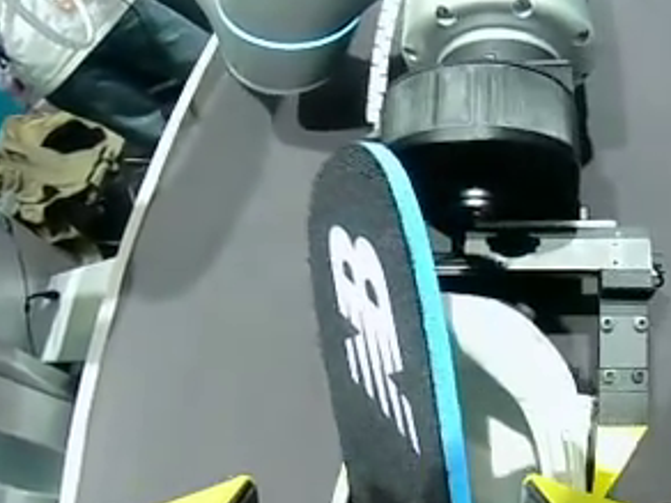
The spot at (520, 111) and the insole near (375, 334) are 75 millimetres apart.
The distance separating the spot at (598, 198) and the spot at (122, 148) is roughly 1947 millimetres.
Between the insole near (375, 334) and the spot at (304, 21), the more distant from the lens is the spot at (304, 21).
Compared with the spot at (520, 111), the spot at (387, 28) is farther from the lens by 106 millimetres.
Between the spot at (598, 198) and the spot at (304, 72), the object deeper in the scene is the spot at (304, 72).
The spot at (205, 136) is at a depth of 485 millimetres.
